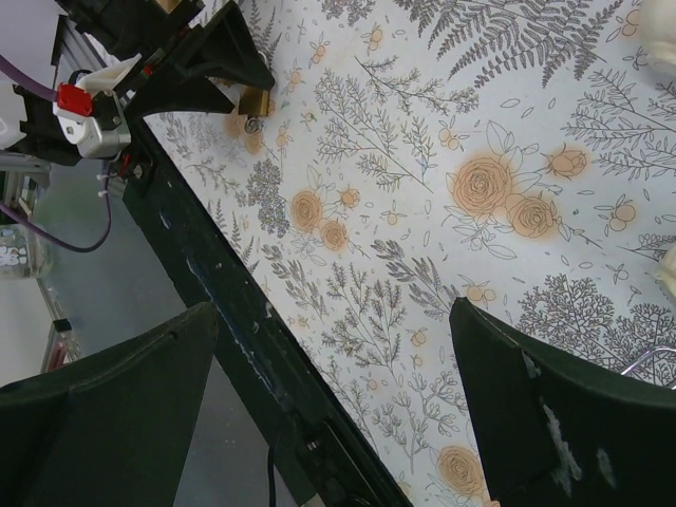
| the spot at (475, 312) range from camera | 0.13 m |
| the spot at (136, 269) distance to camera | 0.64 m |
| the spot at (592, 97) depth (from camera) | 0.25 m |
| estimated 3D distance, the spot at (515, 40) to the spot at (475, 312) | 0.23 m |
